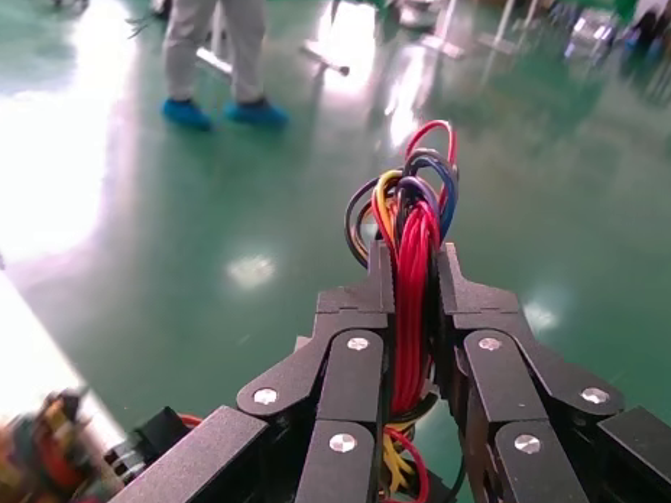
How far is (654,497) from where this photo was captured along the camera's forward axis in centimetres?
8.4

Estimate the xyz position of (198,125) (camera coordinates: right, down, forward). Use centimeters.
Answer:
(-60.8, -56.8, 287.4)

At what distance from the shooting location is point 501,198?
3144mm

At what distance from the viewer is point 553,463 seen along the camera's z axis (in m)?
0.08

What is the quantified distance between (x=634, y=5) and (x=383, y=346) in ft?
21.47

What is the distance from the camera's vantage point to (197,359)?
1.73 metres

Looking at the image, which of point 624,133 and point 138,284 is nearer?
point 138,284

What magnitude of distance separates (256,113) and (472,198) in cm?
112.6

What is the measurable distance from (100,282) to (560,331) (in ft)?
5.31

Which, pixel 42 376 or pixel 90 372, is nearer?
pixel 42 376

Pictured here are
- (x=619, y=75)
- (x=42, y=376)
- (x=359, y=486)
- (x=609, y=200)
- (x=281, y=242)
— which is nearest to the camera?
(x=359, y=486)

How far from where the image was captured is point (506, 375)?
0.10 metres

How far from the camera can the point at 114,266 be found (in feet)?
6.58

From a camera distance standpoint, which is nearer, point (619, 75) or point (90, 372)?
point (90, 372)

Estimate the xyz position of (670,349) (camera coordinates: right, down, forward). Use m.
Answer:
(1.288, 0.376, 2.342)

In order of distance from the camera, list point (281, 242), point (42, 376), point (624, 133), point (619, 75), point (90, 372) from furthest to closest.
point (619, 75), point (624, 133), point (281, 242), point (90, 372), point (42, 376)

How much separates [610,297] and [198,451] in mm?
2743

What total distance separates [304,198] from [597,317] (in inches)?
49.47

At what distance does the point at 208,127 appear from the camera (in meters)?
2.88

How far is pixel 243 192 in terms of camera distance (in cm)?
248.1

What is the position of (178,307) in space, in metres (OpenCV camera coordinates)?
(-0.460, 0.165, 1.893)

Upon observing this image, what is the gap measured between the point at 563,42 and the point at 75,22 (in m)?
4.28

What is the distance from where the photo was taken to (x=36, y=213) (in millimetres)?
2169
